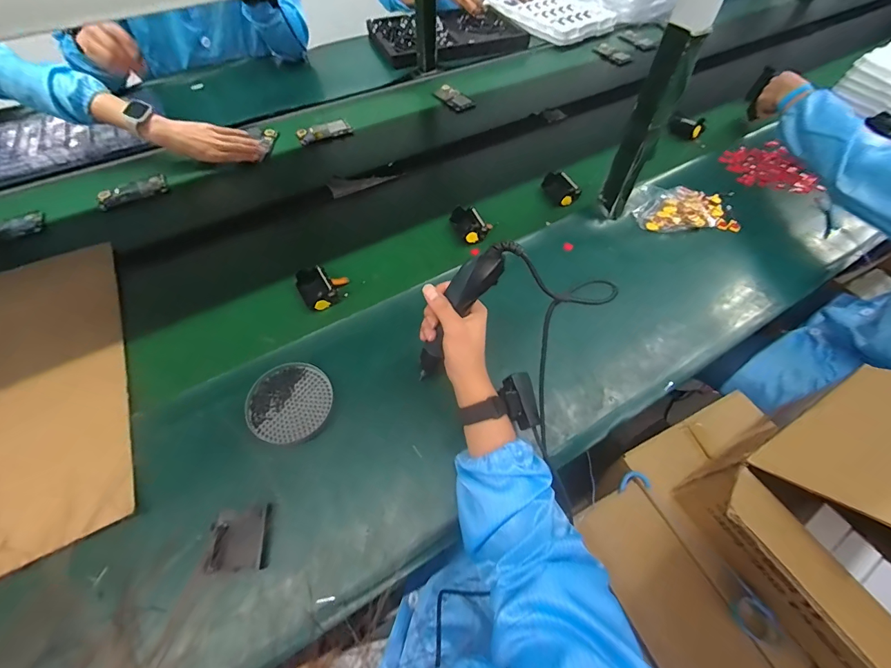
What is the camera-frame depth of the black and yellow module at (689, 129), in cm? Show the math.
Opposite edges: (667, 127), (706, 127)
Physical span parallel to the image plane ~ 9.4 cm
Apparent span = 706 - 667 = 39 px
Focal length ~ 390 px
Depth = focal length * physical span / apparent span = 390 * 9.4 / 39 = 94.0 cm
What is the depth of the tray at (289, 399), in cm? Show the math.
Opposite edges: (245, 403), (333, 403)
Physical span parallel to the image plane ~ 12.2 cm
Apparent span = 333 - 245 = 88 px
Depth = focal length * physical span / apparent span = 390 * 12.2 / 88 = 54.1 cm
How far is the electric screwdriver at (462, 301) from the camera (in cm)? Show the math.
Opposite edges: (499, 249), (420, 366)
Physical span parallel to the image plane ~ 18.1 cm
Apparent span = sqrt((499 - 420)**2 + (366 - 249)**2) = 141 px
Depth = focal length * physical span / apparent span = 390 * 18.1 / 141 = 50.1 cm
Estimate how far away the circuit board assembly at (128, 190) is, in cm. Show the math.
Opposite edges: (97, 203), (167, 182)
Physical span parallel to the image plane ~ 15.2 cm
Apparent span = sqrt((167 - 97)**2 + (203 - 182)**2) = 73 px
Depth = focal length * physical span / apparent span = 390 * 15.2 / 73 = 81.2 cm
